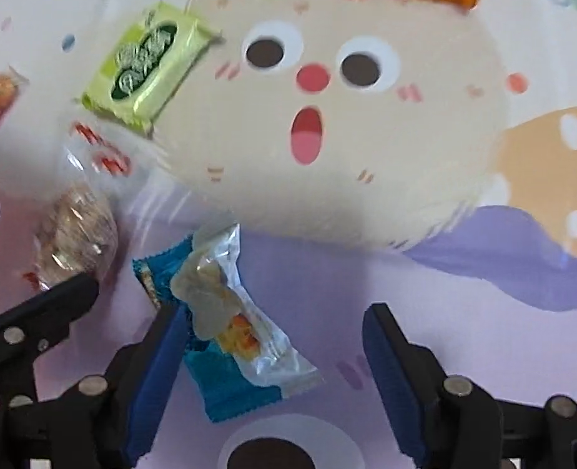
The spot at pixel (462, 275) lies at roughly 5.7 inches from the camera.
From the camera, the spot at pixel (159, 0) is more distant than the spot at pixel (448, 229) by 1.0 inches.
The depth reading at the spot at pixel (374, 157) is 6.0 inches.
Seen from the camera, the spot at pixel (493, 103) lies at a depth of 5.8 inches.
